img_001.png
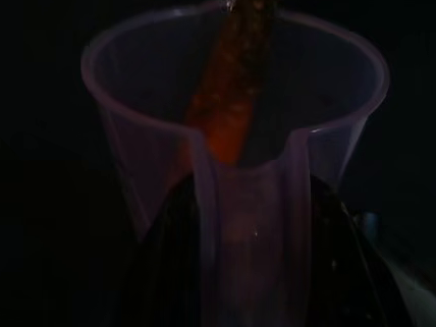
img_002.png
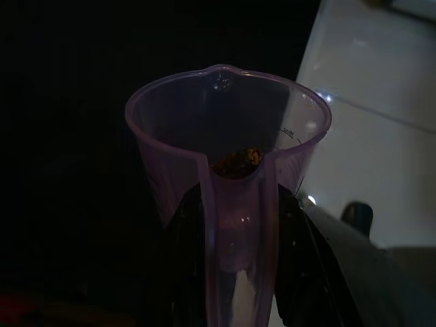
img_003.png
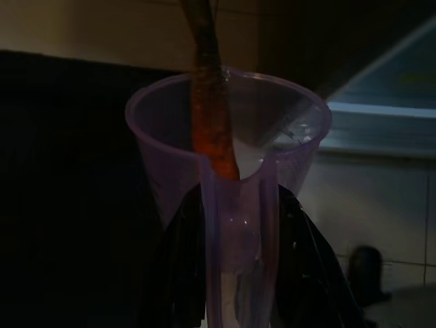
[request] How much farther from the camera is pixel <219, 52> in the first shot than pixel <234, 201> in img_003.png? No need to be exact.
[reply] 0.07 metres
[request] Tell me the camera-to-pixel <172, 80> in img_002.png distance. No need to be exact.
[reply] approx. 0.14 metres
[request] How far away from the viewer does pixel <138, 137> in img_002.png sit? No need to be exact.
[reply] approx. 0.11 metres
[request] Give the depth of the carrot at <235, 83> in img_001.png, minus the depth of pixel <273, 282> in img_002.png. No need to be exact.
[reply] 0.08 metres
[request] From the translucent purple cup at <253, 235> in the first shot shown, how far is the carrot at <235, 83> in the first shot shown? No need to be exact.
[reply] approx. 0.08 metres
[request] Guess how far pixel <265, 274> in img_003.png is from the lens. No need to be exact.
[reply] approx. 0.08 metres
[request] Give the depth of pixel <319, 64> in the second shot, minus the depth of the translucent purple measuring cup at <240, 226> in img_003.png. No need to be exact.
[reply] 0.55 metres
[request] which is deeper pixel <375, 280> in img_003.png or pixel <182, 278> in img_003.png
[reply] pixel <375, 280> in img_003.png
